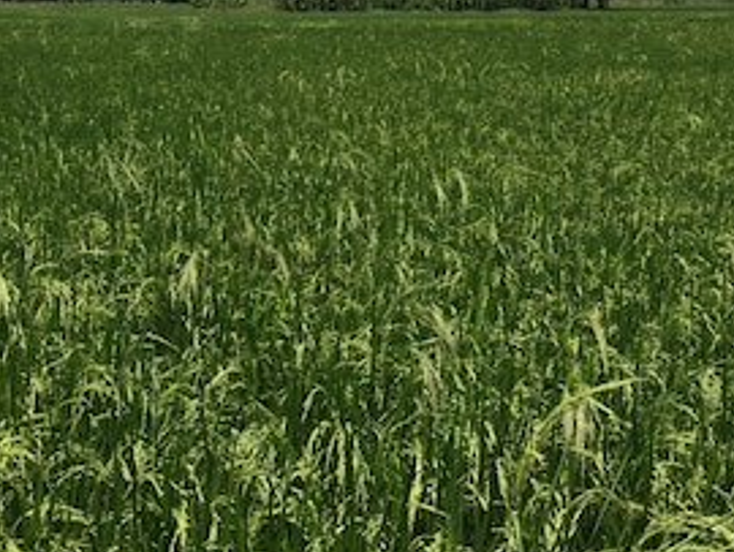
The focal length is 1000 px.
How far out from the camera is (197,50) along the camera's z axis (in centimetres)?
3117

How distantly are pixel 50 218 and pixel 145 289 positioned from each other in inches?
94.7

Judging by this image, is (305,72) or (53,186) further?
(305,72)

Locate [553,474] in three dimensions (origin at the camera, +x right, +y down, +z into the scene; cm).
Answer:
(69, 72, 385)

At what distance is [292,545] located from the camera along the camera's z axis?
10.2 ft

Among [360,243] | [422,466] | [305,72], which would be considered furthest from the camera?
[305,72]

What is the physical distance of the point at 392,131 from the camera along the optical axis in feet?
43.0

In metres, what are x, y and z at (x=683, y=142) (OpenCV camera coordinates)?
(3.95, -1.67, 12.42)

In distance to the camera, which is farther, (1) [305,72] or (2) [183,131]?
(1) [305,72]

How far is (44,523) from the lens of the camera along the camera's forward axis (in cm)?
333

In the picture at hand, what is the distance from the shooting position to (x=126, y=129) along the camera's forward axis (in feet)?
43.3

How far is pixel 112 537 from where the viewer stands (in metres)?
3.45

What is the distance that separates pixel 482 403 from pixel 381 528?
2.70ft

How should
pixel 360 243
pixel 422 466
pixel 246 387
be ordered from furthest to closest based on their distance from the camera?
pixel 360 243
pixel 246 387
pixel 422 466

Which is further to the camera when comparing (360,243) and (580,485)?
(360,243)

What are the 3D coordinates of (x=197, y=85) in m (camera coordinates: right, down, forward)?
(-3.39, -3.81, 19.73)

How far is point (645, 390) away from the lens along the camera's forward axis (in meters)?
4.55

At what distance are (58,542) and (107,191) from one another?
6075mm

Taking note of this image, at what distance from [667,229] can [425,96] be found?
11.0 m

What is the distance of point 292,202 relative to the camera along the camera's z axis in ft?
27.9

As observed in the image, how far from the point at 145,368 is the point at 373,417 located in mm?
1113

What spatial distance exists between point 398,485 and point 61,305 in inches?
108

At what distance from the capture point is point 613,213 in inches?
325
